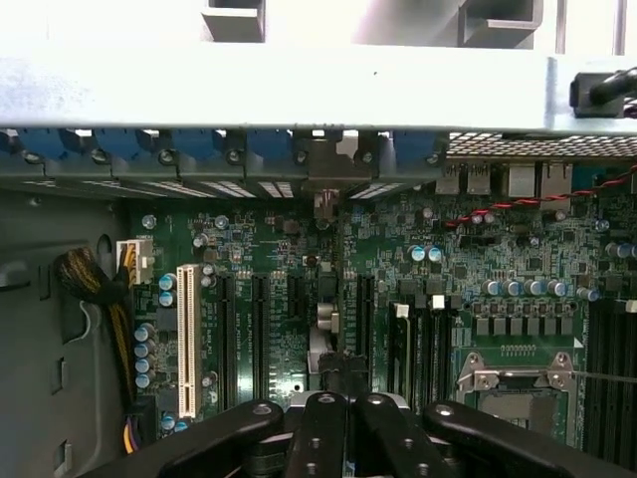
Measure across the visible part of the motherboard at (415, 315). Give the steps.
Actual span ≈ 27.4 cm
Edges: (134, 310), (587, 319)
Span in the image = sqrt((587 - 134)^2 + (319 - 310)^2) = 453 px
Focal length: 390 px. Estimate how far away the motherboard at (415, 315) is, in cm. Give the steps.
Distance from the camera = focal length * actual span / span in the image = 390 * 27.4 / 453 = 23.6 cm
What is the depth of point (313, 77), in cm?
7.9
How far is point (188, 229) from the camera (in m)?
0.227
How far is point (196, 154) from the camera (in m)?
0.111
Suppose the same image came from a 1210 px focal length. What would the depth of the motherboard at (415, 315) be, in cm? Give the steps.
Distance from the camera = focal length * actual span / span in the image = 1210 * 27.4 / 453 = 73.2 cm
